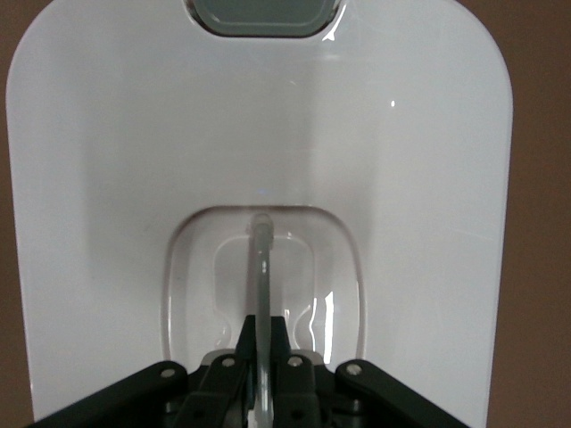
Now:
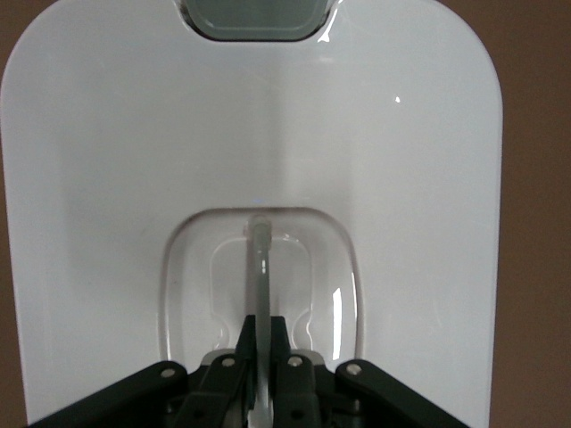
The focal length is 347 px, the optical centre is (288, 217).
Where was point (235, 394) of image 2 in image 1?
on the gripper
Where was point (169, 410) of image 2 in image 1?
on the gripper
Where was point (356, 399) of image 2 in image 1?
on the gripper
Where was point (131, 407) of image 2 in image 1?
on the gripper
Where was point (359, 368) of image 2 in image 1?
on the gripper
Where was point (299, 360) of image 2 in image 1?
on the gripper
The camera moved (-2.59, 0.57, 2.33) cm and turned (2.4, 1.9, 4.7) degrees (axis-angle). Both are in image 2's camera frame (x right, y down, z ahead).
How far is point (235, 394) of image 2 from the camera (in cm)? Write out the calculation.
Same point in image 1: it moves with the camera, so can't triangulate
Estimated depth ≈ 9.7 cm
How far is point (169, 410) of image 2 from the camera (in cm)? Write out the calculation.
Same point in image 1: it moves with the camera, so can't triangulate
Estimated depth ≈ 10.7 cm
